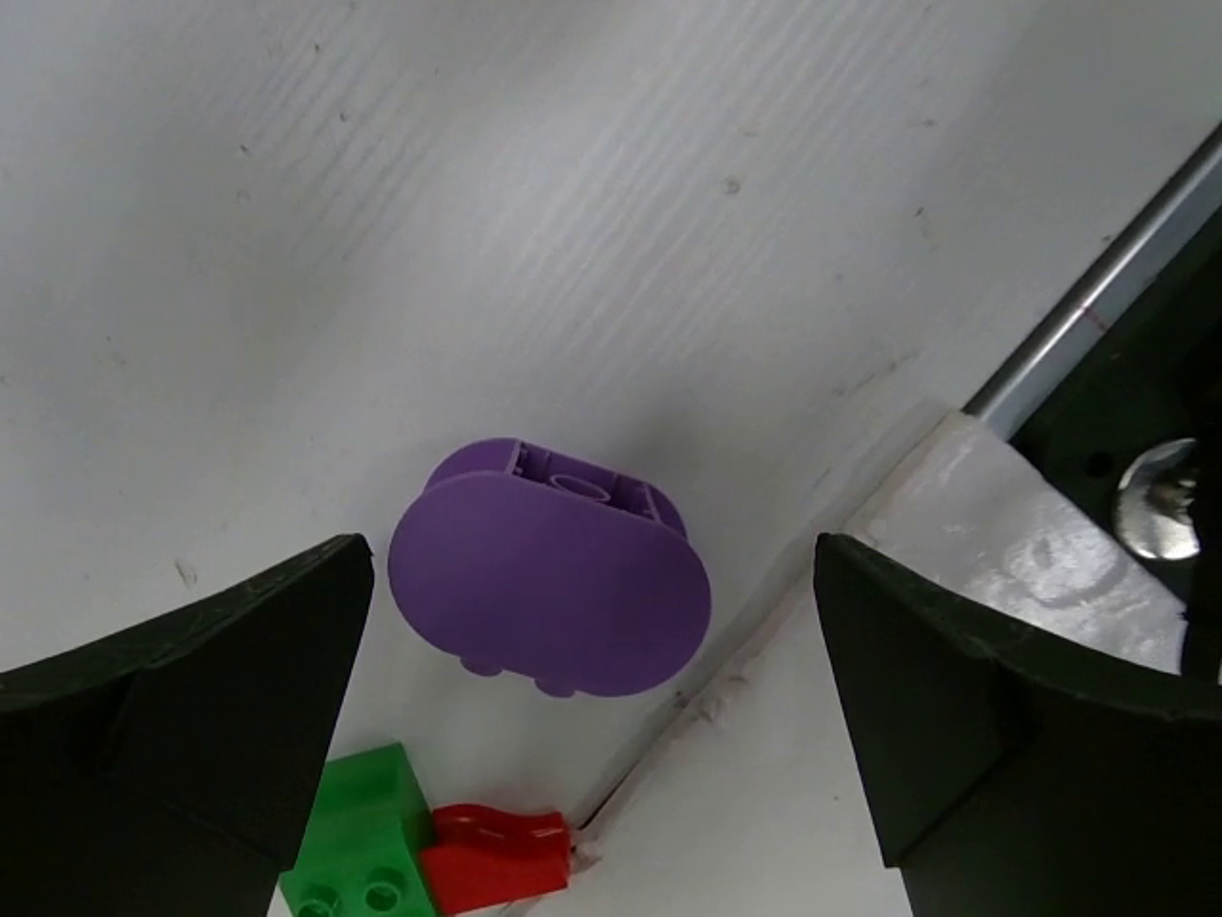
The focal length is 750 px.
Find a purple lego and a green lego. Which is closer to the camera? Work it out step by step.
Purple lego: at (548, 568), depth: about 14.3 cm
Green lego: at (367, 831), depth: about 17.0 cm
Comparison: 14.3 < 17.0
Answer: purple lego
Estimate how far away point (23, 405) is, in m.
0.159
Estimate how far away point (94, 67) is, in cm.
14.4
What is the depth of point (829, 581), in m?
0.142
